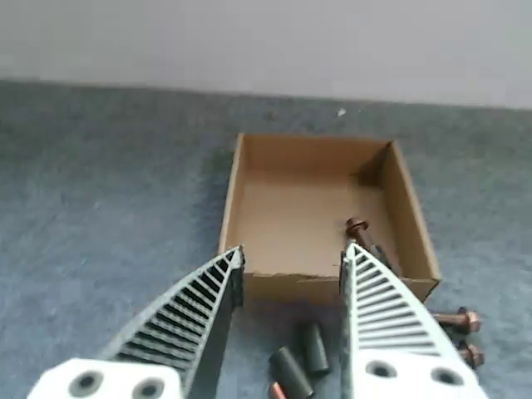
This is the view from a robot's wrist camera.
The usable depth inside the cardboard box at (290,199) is 1.9 in.
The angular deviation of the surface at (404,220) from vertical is 3 deg.
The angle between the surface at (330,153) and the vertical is 0 deg.
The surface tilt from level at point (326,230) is 0 deg.
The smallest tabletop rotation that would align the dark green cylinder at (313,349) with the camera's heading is 4 deg.
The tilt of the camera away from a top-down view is 43 deg.
